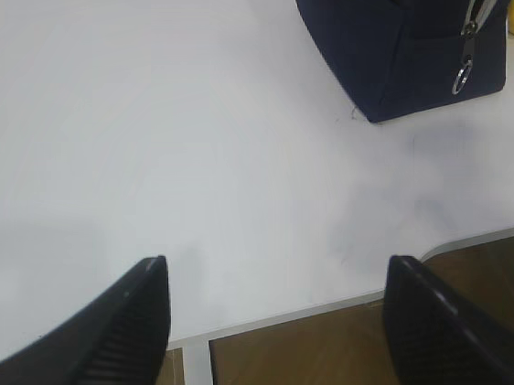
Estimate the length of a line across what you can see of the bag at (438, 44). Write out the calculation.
Real size ~ 18.6 cm
Edges: (315, 44), (506, 44)
Apparent size = 506 - 315 = 191 px
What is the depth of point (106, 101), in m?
0.493
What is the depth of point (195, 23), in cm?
56.1
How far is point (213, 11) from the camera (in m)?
0.572
